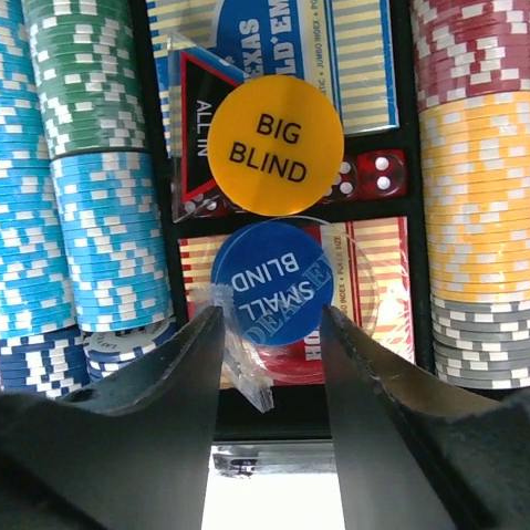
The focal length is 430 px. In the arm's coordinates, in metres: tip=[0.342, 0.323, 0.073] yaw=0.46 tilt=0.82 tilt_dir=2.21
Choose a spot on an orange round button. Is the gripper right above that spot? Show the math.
Orange round button: pixel (274, 137)
Spot straight below the gripper: (278, 307)
Gap right in the image ≈ 0.001 m
Gap up in the image ≈ 0.061 m
Image right, in the arm's axes = (cos(yaw), sin(yaw)) = (cos(0.46), sin(0.46)) = (0.896, 0.444)
Image up, in the arm's axes = (-sin(yaw), cos(yaw)) = (-0.444, 0.896)
Move = gap right * image right + gap up * image up = 0.001 * (0.896, 0.444) + 0.061 * (-0.444, 0.896) = (-0.026, 0.055) m
Target = tip + move = (0.342, 0.323) + (-0.026, 0.055) = (0.316, 0.378) m
Distance to move = sqrt((-0.026)^2 + 0.055^2) = 0.061 m
Lined up (within 0.02 m)? 0.061 >= 0.02, so no
